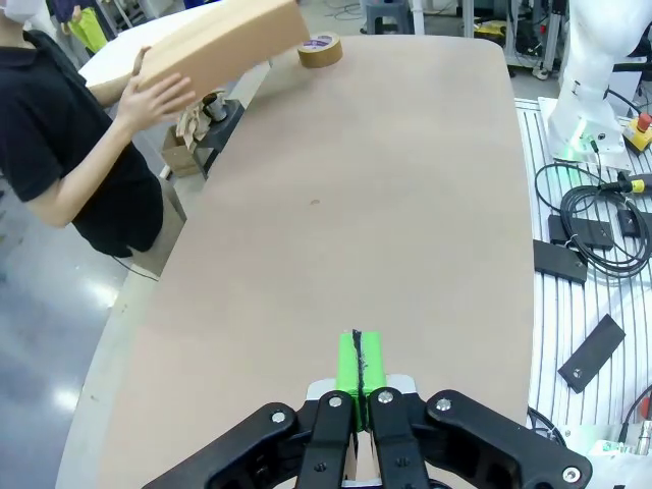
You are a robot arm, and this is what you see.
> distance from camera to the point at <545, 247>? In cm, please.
66.6 cm
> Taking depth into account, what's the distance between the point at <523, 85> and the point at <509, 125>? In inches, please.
70.1 in
